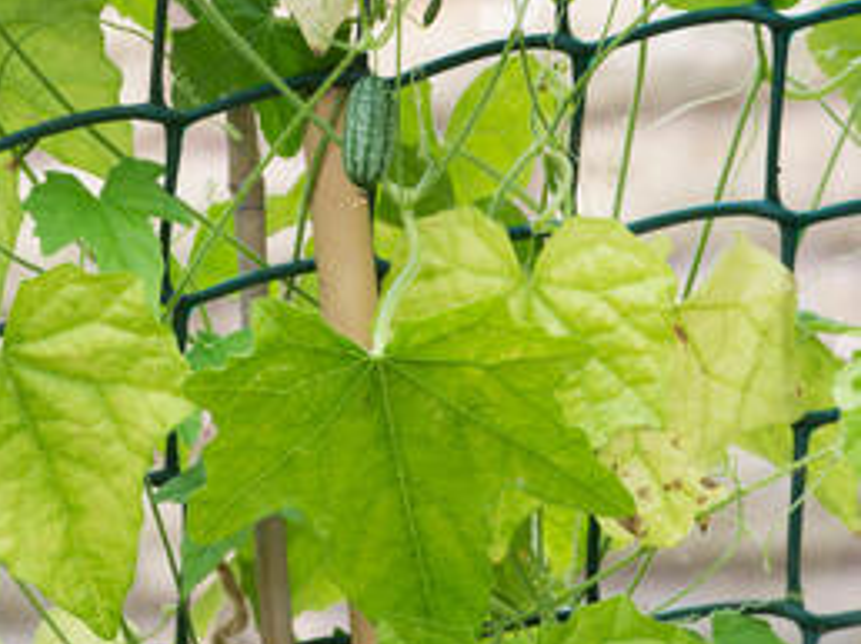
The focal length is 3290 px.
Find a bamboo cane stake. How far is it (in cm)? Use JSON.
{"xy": [338, 258], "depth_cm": 81.5}
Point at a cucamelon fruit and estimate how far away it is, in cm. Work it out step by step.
Position in the image: (368, 128)
Opposite edges: (365, 188), (372, 75)
Apparent span = √((372 - 365)² + (188 - 75)²) = 113 px
Real span ≈ 2.7 cm
Depth = focal length · real span / apparent span = 3290 · 2.7 / 113 = 78.6 cm
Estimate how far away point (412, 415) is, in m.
0.766
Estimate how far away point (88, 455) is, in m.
0.773
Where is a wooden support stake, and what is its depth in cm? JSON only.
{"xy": [275, 522], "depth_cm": 83.7}
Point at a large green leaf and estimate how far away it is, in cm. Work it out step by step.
Position in the image: (395, 452)
Opposite edges: (215, 438), (625, 492)
Apparent span = √((625 - 215)² + (492 - 438)²) = 414 px
Real span ≈ 9.6 cm
Depth = focal length · real span / apparent span = 3290 · 9.6 / 414 = 76.3 cm
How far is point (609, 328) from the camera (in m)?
0.798
